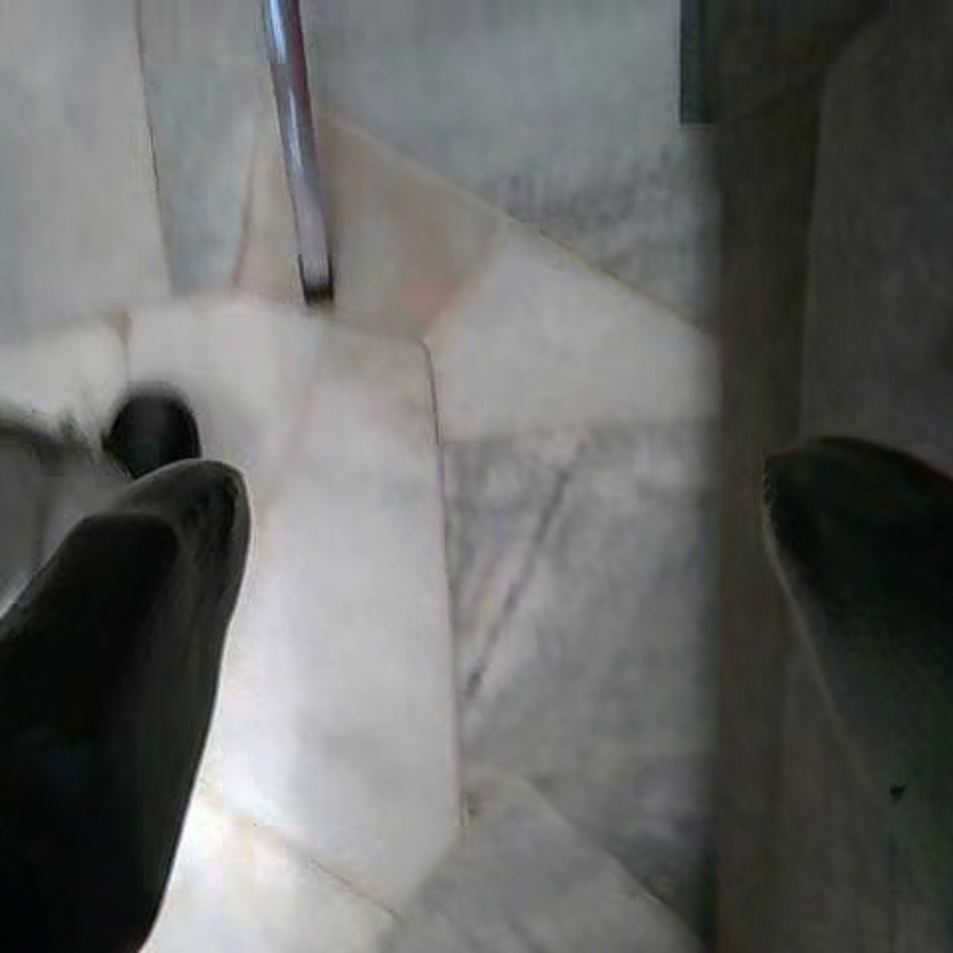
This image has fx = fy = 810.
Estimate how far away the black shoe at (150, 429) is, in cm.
62.4
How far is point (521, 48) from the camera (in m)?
0.599
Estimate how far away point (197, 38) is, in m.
0.580
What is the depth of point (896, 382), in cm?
35.4
